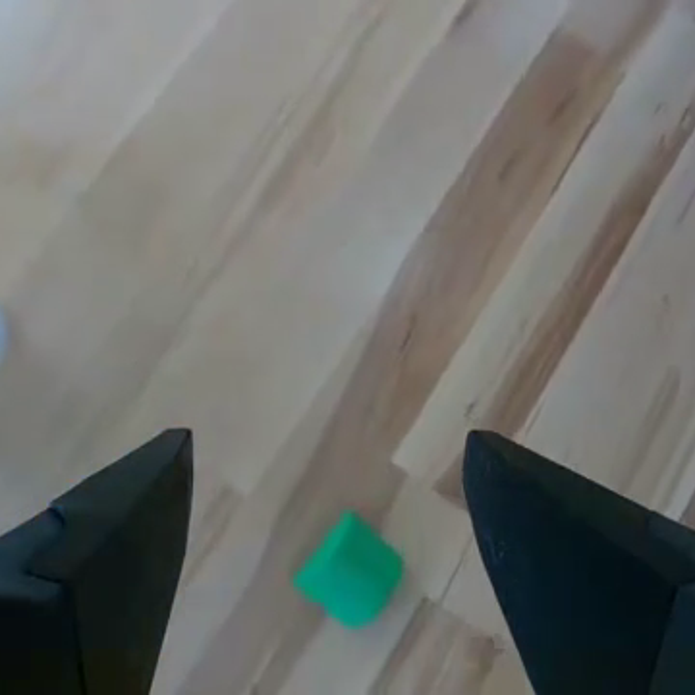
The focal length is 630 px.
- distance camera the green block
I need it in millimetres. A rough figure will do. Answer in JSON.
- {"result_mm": 256}
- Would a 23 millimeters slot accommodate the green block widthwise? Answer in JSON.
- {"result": false}
